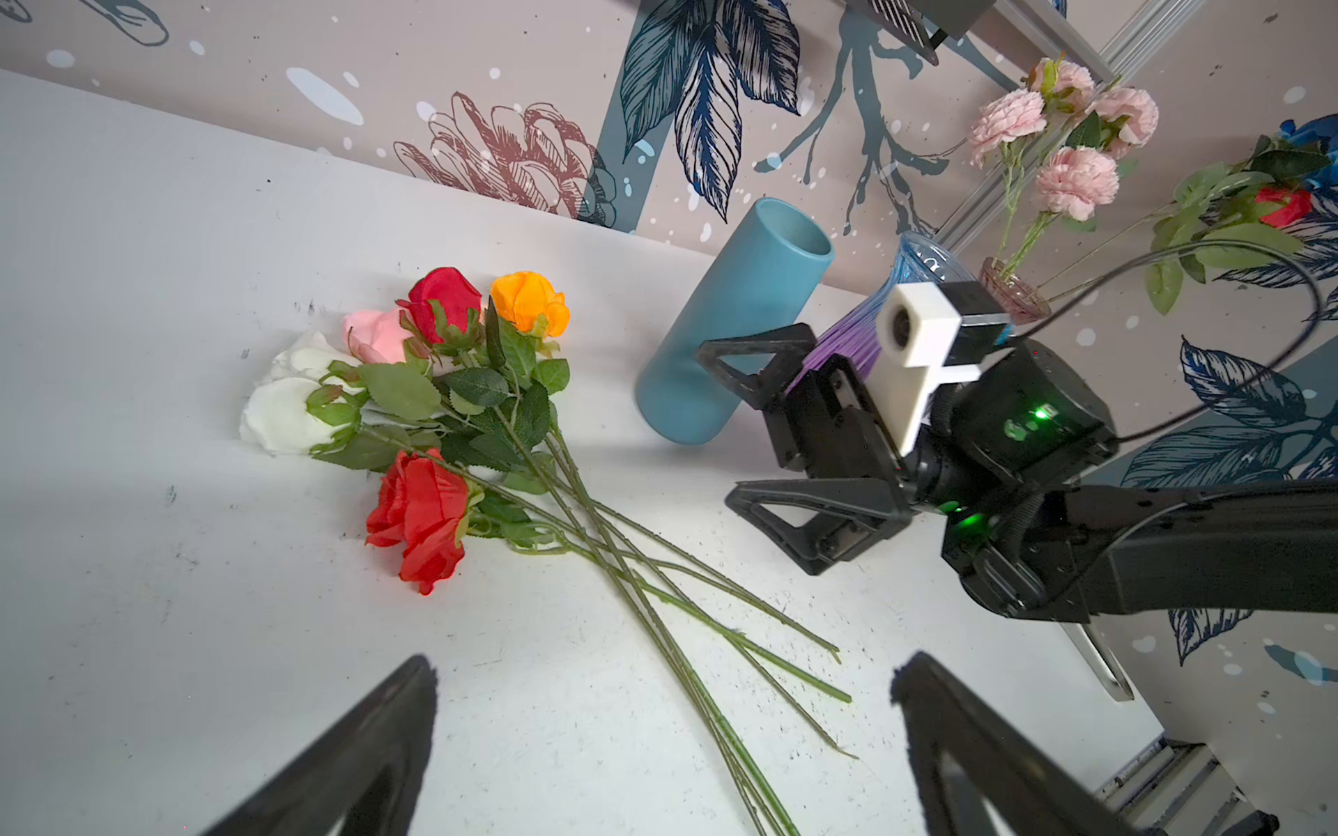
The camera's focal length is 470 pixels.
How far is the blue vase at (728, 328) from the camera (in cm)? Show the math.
Actual size ~ 22.1 cm
Edges: (658, 433), (805, 215)
Size in the image = sqrt((805 - 658)**2 + (433 - 215)**2) = 263 px
Distance from the camera = focal length * actual size / size in the image = 470 * 22.1 / 263 = 39.5 cm
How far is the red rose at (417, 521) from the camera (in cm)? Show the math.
Actual size ~ 5.5 cm
Edges: (380, 500), (462, 547)
Size in the image = sqrt((462 - 380)**2 + (547 - 500)**2) = 95 px
Distance from the camera = focal length * actual size / size in the image = 470 * 5.5 / 95 = 27.2 cm
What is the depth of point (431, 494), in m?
0.29
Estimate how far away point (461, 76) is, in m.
0.50
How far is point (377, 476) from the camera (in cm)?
33.0
